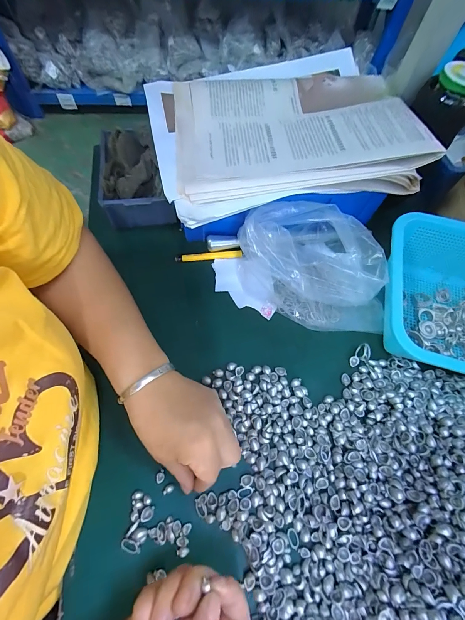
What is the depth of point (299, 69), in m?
0.32
